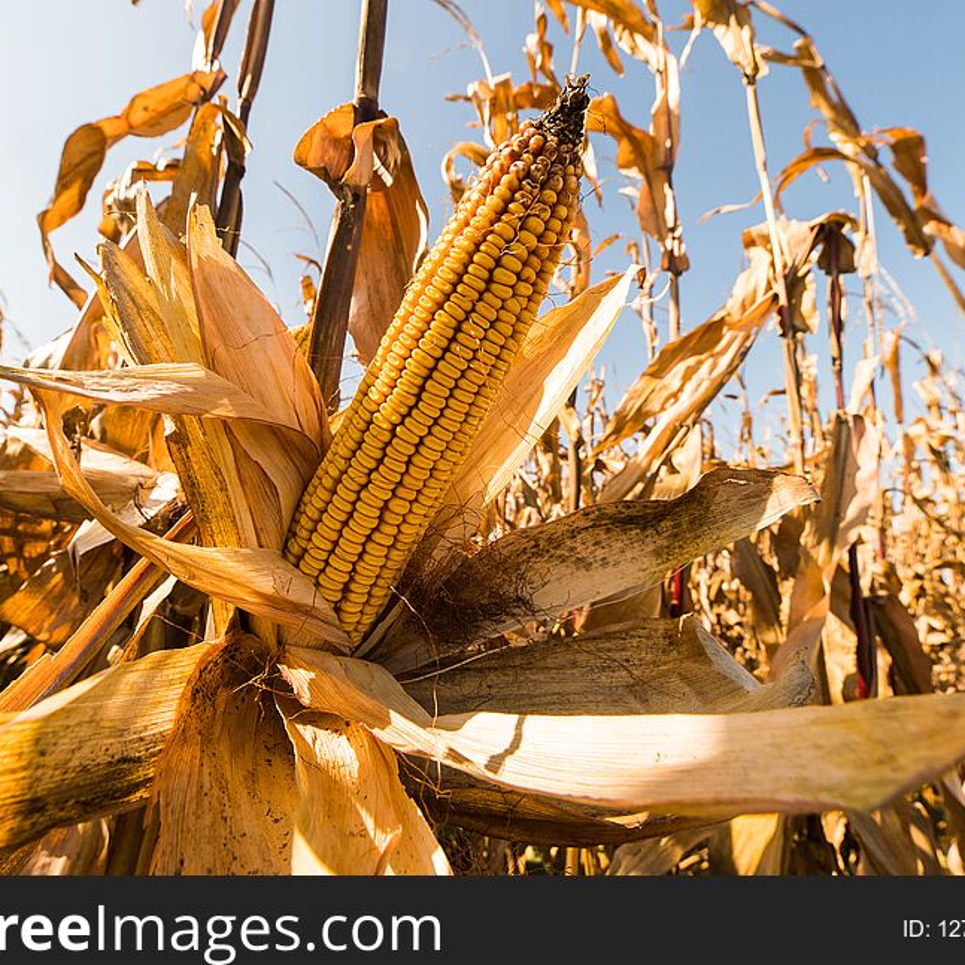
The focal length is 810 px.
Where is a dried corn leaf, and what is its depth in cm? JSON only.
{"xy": [603, 676], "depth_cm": 27.8}
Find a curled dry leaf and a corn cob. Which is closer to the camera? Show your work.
Curled dry leaf: pixel (600, 555), depth ≈ 29.4 cm
Corn cob: pixel (442, 367), depth ≈ 25.2 cm
Comparison: 25.2 < 29.4
Closer: corn cob
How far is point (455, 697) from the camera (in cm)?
27.3
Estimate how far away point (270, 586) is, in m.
0.246
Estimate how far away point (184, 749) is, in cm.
23.5
